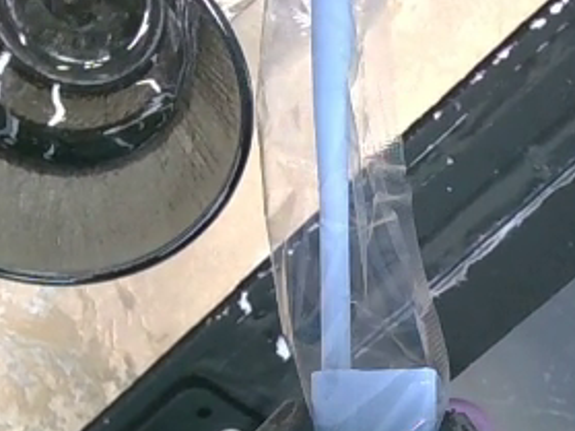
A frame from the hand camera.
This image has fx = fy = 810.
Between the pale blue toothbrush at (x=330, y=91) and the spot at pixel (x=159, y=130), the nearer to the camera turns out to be the pale blue toothbrush at (x=330, y=91).
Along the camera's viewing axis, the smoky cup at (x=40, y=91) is twenty-six centimetres out.
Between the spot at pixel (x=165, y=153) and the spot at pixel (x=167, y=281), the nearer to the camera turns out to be the spot at pixel (x=165, y=153).
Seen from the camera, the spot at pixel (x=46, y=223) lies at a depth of twenty-one centimetres.
